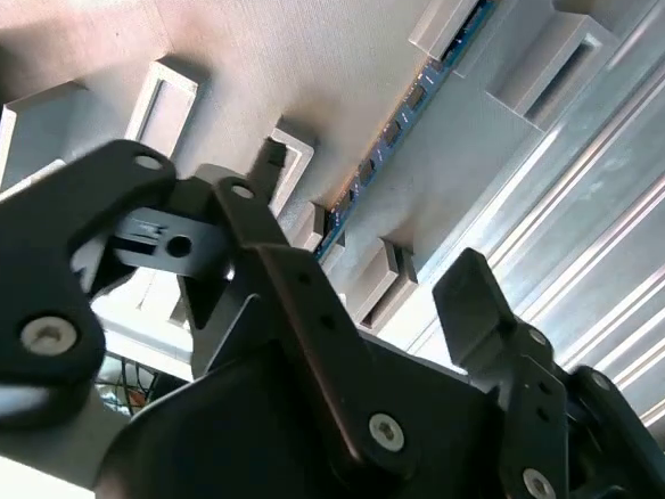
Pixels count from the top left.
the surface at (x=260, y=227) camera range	4.2 inches
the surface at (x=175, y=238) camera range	4.4 inches
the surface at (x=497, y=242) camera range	8.4 inches
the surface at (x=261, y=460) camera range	2.5 inches
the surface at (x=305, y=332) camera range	3.1 inches
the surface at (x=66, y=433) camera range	2.4 inches
